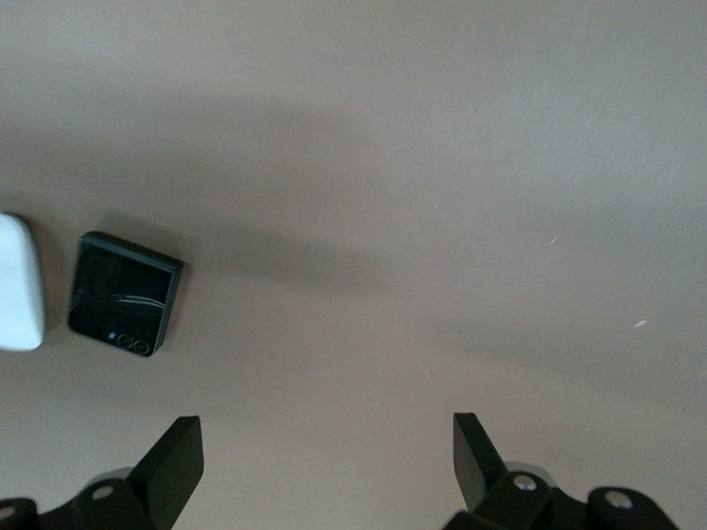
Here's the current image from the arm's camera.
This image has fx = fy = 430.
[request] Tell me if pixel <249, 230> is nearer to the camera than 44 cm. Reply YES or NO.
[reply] YES
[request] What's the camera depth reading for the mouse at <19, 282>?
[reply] 31.7 cm
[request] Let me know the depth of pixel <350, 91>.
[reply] 27.9 cm
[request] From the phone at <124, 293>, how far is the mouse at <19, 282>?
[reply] 8.0 cm
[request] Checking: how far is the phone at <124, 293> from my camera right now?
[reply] 31.6 cm
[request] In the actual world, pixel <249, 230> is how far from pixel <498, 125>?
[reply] 18.7 cm
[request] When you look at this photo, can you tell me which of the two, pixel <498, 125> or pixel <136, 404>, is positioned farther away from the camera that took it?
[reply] Pixel <136, 404>
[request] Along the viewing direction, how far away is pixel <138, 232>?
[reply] 31.7 cm
